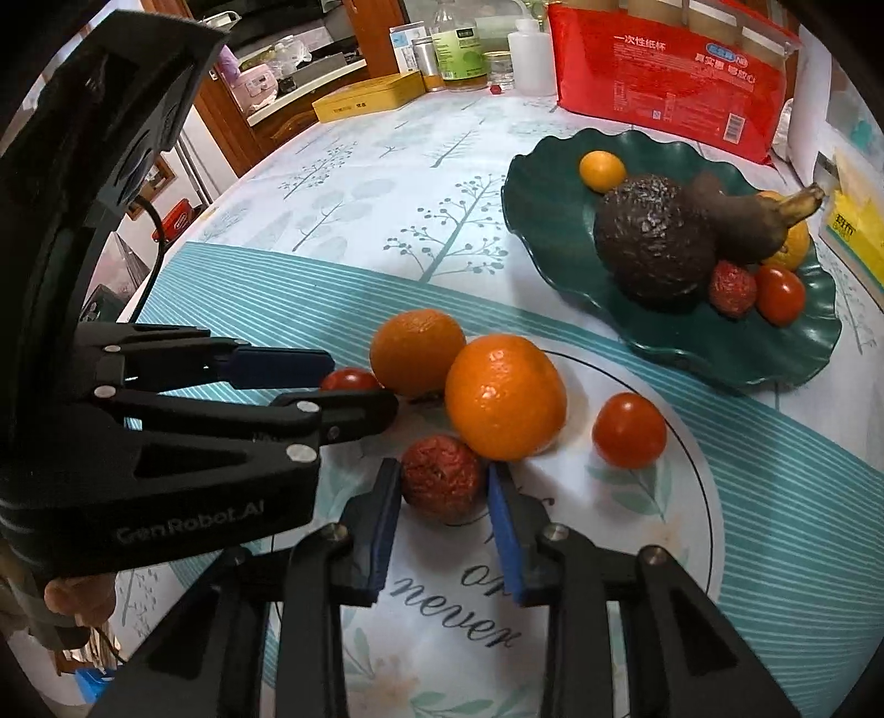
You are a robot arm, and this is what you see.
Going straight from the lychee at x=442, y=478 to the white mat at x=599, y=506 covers sixty-three millimetres.
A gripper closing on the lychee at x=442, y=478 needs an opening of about thirty-two millimetres.
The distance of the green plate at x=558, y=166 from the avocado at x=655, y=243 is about one hundred thirty-four millimetres.
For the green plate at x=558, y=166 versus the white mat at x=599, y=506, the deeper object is the green plate.
